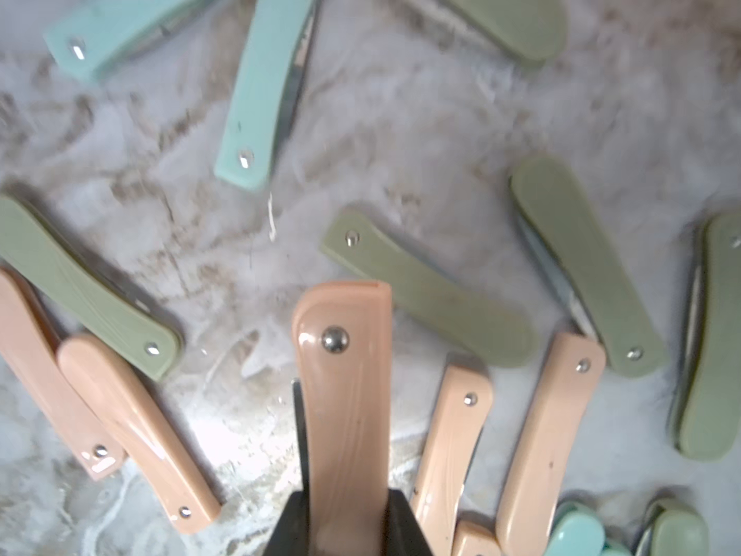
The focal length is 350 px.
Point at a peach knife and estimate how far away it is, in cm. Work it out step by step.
Position in the image: (345, 378)
Edges: (300, 452), (389, 453)
Size in the image = √((389 − 300)² + (453 − 452)²) = 89 px
Physical size ≈ 2.2 cm
Depth = focal length × physical size ÷ size in the image = 350 × 2.2 ÷ 89 = 8.7 cm
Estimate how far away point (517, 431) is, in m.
0.162
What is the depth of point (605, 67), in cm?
14.2
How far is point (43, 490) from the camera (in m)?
0.172
